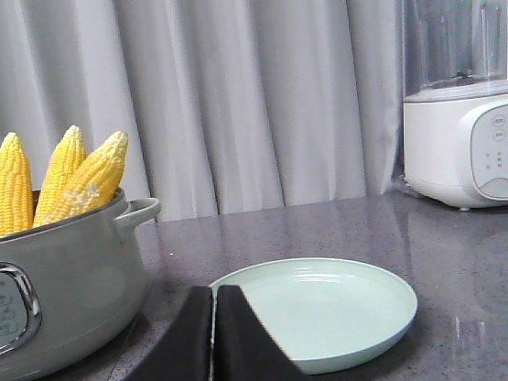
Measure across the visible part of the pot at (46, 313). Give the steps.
True size: about 12.0 cm
Edges: (20, 232), (63, 367)
Size in pixels = sqrt((63 - 20)^2 + (367 - 232)^2) = 142 px
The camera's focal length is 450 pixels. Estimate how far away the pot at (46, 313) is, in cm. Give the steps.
Depth = focal length * true size / size in pixels = 450 * 12.0 / 142 = 38.0 cm
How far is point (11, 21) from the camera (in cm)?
82.5
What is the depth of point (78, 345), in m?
0.388
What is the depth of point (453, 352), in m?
0.358
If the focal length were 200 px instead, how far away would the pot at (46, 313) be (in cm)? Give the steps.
Depth = focal length * true size / size in pixels = 200 * 12.0 / 142 = 16.9 cm
